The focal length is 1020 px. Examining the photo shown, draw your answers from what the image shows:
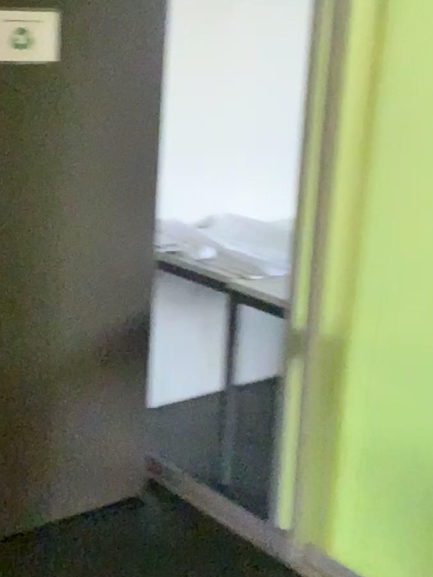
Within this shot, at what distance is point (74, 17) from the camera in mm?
2861

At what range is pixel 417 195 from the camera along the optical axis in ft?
8.64

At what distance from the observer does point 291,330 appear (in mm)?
2984

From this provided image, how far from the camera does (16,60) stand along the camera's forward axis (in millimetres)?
2769

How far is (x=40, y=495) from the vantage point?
10.6ft

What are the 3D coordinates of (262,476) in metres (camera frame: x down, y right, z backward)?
(0.67, 0.16, -3.79)

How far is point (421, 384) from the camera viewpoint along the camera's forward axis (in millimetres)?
2703

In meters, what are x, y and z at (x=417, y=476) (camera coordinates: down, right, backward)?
(0.48, 0.52, -2.76)

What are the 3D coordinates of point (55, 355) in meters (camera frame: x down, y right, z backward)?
(0.21, -0.49, -3.13)

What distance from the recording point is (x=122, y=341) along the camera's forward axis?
3.32 m

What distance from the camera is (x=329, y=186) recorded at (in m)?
2.84

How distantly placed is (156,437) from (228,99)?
1407 mm

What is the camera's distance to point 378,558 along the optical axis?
291 centimetres
